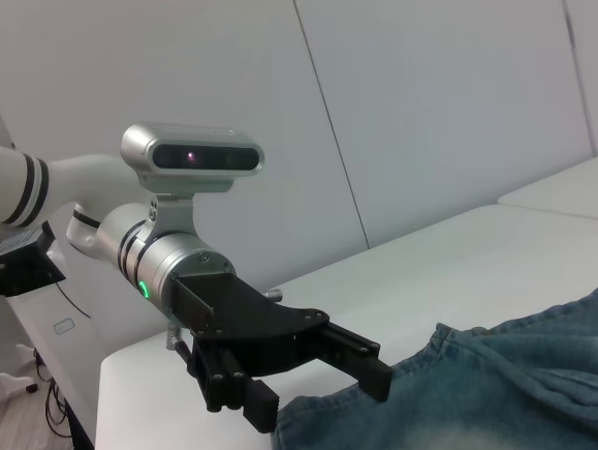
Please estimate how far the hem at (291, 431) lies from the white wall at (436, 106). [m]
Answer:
0.573 meters
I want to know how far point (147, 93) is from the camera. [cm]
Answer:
81.9 centimeters
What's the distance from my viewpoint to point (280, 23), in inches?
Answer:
33.0 inches
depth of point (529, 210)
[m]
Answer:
0.844 meters
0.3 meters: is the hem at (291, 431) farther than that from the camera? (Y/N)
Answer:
Y
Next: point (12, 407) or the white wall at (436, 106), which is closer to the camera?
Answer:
The white wall at (436, 106)
